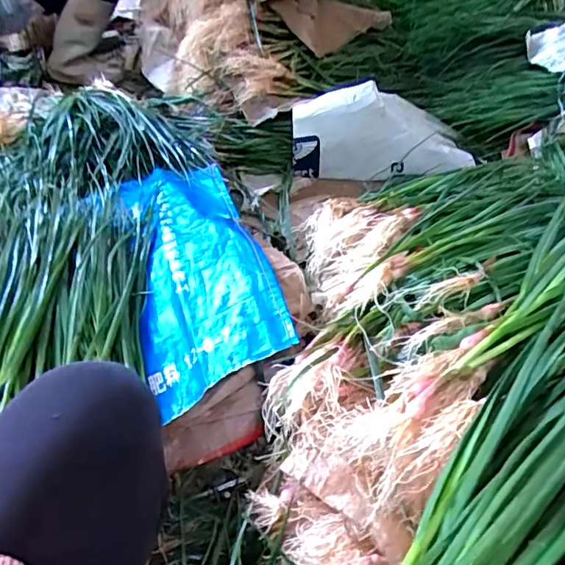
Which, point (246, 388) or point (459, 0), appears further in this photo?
point (459, 0)

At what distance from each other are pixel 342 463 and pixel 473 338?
19.0 centimetres

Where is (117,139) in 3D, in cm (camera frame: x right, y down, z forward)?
(-35.4, -30.7, 108.8)

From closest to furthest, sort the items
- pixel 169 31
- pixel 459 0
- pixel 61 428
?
pixel 61 428, pixel 169 31, pixel 459 0

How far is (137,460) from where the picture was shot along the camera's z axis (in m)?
0.37

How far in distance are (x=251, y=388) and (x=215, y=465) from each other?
135 millimetres

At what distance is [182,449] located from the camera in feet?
2.28

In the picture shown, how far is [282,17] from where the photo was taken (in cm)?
141.5

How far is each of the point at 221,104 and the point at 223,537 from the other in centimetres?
103.8

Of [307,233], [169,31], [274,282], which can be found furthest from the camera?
[169,31]

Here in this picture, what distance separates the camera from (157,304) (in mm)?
755

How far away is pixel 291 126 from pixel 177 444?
33.30 inches

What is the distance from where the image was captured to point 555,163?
1.19 m

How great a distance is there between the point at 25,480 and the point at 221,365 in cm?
31.3

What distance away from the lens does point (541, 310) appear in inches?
20.27

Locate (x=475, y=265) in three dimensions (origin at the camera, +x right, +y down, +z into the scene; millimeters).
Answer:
(248, -22, 652)

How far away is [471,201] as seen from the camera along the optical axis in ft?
2.75

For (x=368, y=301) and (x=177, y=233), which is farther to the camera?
(x=177, y=233)

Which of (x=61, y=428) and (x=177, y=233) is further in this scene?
(x=177, y=233)

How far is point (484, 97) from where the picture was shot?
1.35m

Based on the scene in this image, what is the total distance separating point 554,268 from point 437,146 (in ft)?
2.65

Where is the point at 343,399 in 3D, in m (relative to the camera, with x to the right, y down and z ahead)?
(0.071, 0.136, 0.588)

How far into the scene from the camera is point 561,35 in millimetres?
1408
